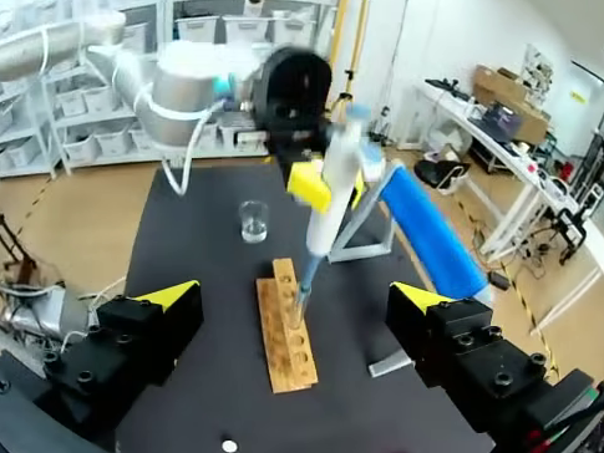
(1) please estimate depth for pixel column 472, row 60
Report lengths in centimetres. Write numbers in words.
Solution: two hundred eighteen centimetres
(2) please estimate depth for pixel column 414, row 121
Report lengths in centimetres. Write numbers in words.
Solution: two hundred sixty-five centimetres
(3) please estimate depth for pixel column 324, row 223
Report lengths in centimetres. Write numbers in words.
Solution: twenty-three centimetres
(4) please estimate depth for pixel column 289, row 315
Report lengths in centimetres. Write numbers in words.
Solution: thirty-nine centimetres
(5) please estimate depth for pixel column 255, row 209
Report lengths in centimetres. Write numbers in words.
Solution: sixty centimetres
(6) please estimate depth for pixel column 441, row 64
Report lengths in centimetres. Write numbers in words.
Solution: two hundred twenty-one centimetres
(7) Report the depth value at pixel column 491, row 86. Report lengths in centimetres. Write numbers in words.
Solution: two hundred thirteen centimetres
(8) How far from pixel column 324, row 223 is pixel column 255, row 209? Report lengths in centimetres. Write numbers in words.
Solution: thirty-nine centimetres
